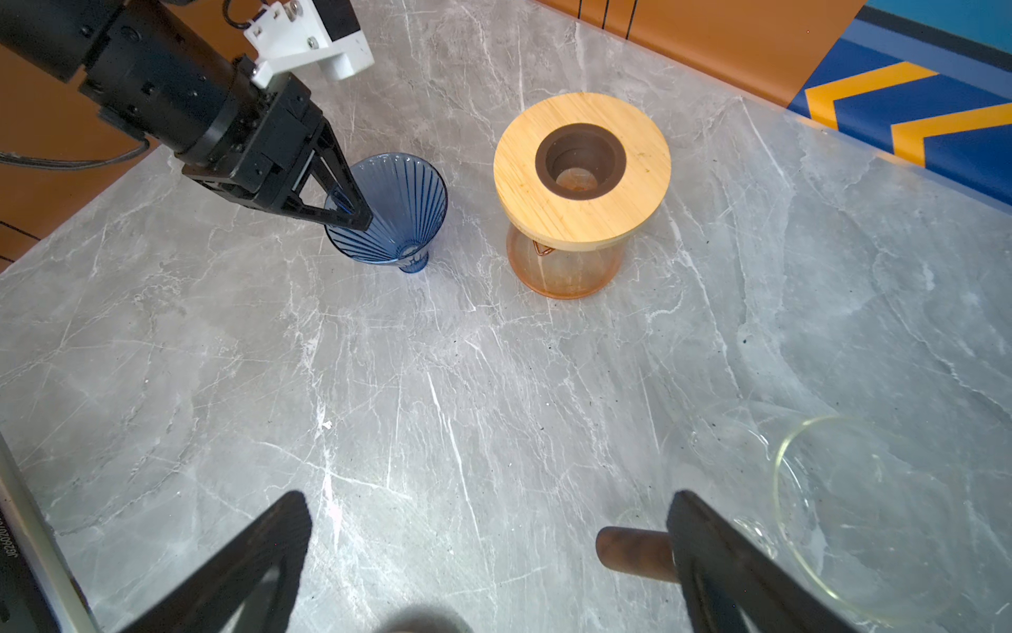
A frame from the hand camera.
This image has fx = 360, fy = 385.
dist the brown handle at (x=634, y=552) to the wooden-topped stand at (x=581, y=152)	24.0 cm
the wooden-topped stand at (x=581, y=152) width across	11.2 cm
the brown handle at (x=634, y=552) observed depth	19.5 cm
